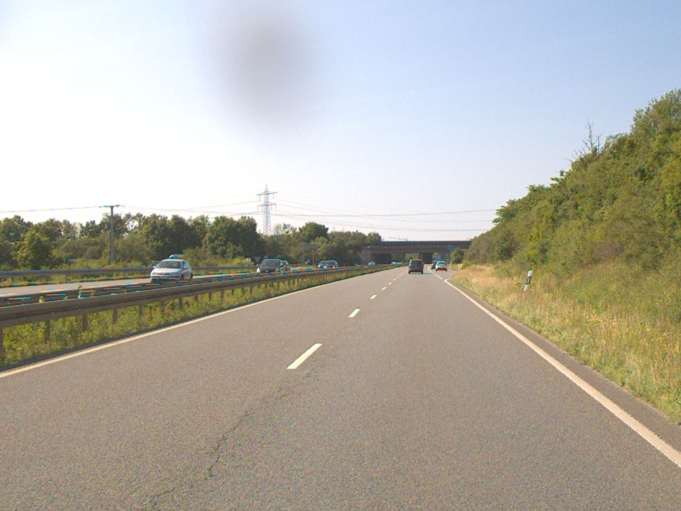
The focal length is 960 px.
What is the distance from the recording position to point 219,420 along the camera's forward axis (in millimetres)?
9008

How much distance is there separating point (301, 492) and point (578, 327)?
1210 centimetres

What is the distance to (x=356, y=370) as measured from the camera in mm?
13187

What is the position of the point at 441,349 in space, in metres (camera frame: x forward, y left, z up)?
(16.11, -1.70, -1.51)

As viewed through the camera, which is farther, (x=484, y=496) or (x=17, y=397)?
(x=17, y=397)

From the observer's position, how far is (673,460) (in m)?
7.09

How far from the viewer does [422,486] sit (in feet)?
21.0

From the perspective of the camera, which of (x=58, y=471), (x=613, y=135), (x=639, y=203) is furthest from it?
(x=613, y=135)

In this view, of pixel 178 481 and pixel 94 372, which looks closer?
pixel 178 481

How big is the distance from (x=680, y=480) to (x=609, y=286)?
80.4 ft

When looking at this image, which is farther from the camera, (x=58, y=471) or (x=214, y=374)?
(x=214, y=374)

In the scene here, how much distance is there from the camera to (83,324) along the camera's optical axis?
66.9 feet

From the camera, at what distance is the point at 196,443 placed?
25.9 feet

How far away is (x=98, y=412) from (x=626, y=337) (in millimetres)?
8701

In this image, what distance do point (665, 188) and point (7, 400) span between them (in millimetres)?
19827

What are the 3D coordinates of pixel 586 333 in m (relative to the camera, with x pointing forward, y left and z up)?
(16.69, -4.37, -1.33)

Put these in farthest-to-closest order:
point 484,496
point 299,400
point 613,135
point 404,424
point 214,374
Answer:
point 613,135 > point 214,374 > point 299,400 > point 404,424 > point 484,496

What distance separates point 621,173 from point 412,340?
84.0 ft

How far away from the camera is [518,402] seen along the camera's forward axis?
10.1 m

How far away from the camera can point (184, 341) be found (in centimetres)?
1778

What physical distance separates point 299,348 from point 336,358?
175 centimetres

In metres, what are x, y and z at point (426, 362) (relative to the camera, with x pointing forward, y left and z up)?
(14.03, -1.26, -1.51)

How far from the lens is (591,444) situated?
25.6 feet
